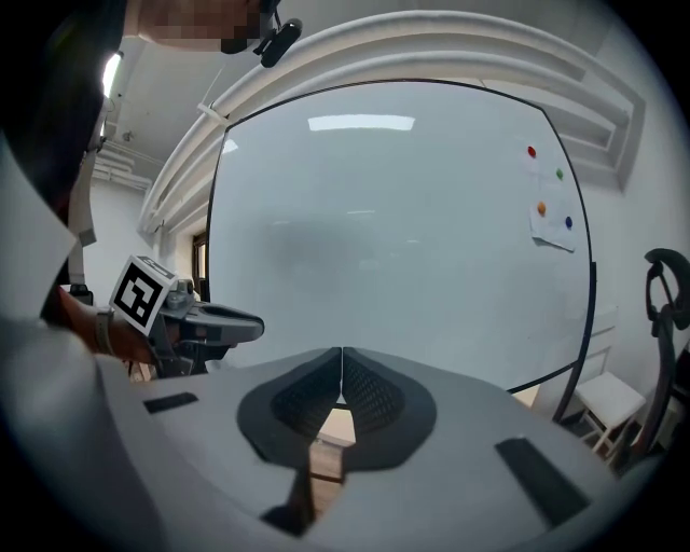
Along the camera's viewing axis, the surface at <305, 236> is 35 centimeters out.
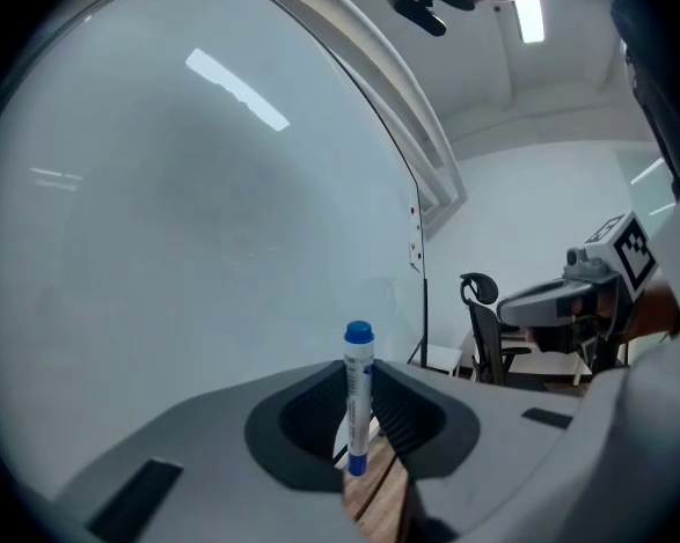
Along the camera's viewing axis, the surface at <411, 122> is 164 centimeters out.
